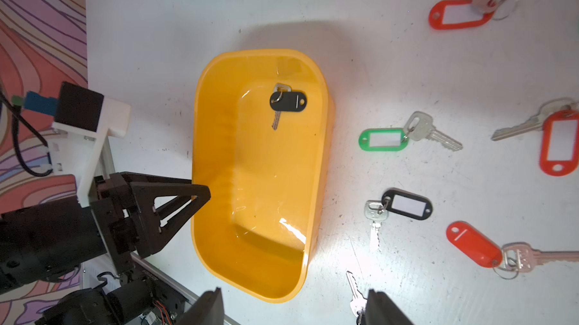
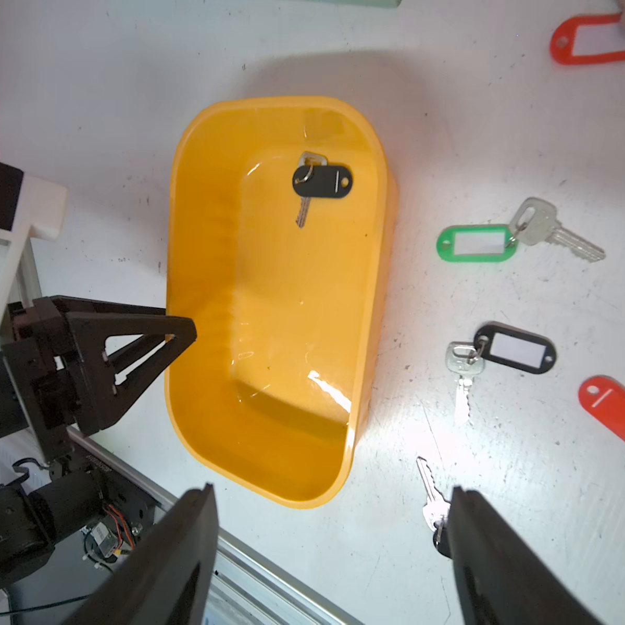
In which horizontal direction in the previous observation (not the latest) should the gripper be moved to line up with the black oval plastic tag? Right
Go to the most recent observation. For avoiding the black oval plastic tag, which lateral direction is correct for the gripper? Left
